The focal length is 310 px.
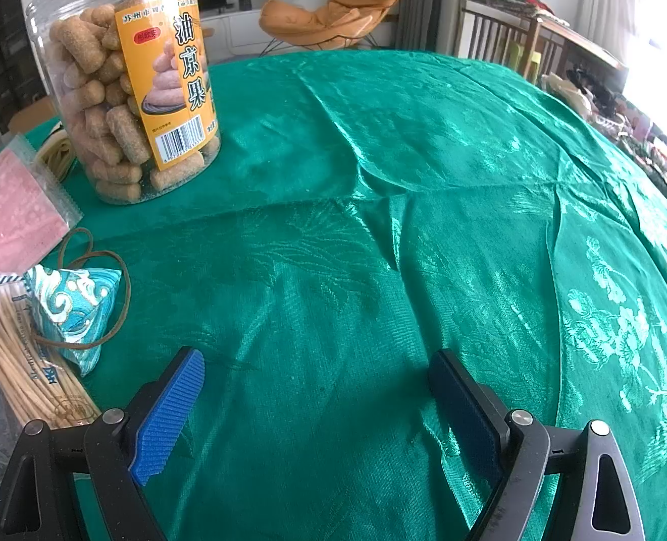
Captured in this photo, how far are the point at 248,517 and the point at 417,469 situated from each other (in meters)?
0.06

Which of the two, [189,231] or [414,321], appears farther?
[189,231]

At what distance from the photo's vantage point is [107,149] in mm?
135

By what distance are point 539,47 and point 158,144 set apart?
2.17 m

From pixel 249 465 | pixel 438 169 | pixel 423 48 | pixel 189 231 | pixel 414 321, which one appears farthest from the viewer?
pixel 423 48

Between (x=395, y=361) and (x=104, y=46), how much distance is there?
0.20m

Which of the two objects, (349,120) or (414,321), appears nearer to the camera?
(414,321)

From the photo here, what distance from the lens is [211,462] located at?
0.09 meters

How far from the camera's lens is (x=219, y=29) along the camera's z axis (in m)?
1.73

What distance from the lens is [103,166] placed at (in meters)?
0.14

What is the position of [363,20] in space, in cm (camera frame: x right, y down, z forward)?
(18.4, -130.0, 123.9)

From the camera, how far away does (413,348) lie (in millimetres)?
119

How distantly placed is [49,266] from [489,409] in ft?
0.77

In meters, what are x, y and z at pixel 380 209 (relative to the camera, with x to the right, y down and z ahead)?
(0.026, -0.033, 0.166)

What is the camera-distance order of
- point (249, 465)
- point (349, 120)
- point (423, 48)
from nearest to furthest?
1. point (249, 465)
2. point (349, 120)
3. point (423, 48)

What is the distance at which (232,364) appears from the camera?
0.368 ft

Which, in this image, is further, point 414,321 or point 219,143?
point 219,143

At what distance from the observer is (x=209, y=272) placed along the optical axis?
138mm

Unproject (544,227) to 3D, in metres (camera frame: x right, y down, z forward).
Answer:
(0.138, -0.027, 0.168)

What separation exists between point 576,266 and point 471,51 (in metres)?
2.26

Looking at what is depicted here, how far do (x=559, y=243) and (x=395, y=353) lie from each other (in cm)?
13.6

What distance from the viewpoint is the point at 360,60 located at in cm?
34.7

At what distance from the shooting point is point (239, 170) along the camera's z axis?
185 millimetres
